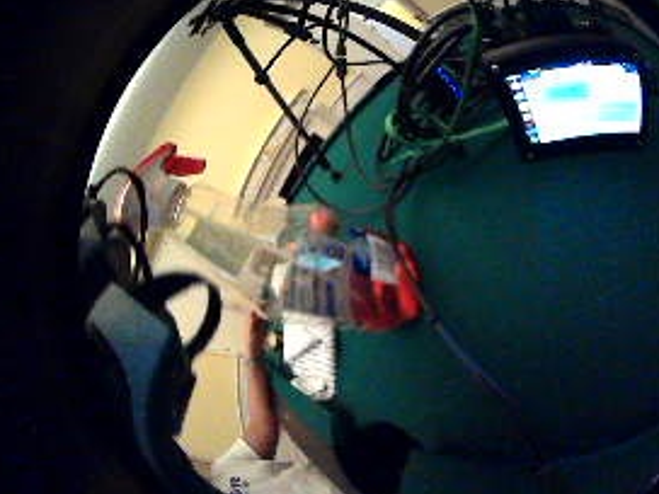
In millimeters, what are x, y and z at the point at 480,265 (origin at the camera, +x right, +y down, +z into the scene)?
(128, 17, 135)

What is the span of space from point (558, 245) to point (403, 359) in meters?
0.186

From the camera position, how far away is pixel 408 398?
156 millimetres

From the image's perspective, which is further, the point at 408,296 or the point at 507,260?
the point at 408,296

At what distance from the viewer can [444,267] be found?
170 mm

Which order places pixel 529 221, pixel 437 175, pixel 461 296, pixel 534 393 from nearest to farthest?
pixel 534 393, pixel 529 221, pixel 461 296, pixel 437 175

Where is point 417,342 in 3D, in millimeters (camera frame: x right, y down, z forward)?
(83, 99, 171)

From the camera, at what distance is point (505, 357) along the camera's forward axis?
0.090 meters

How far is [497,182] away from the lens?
0.440 feet

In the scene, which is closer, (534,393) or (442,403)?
(534,393)

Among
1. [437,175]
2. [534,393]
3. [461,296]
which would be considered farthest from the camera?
[437,175]

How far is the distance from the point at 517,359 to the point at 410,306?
104 millimetres

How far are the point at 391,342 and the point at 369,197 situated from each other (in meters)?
0.255

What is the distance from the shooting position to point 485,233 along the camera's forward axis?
0.137m

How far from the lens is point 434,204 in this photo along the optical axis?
204mm

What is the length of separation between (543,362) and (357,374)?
0.736 ft

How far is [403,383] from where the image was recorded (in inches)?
6.62

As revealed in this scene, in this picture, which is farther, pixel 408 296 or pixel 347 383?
pixel 347 383

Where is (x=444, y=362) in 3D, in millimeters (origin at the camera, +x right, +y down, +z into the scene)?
(95, 107, 137)

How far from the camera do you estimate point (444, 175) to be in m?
0.200

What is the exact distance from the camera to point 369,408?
196 mm

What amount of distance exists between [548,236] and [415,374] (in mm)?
179

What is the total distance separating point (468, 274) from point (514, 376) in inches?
3.94
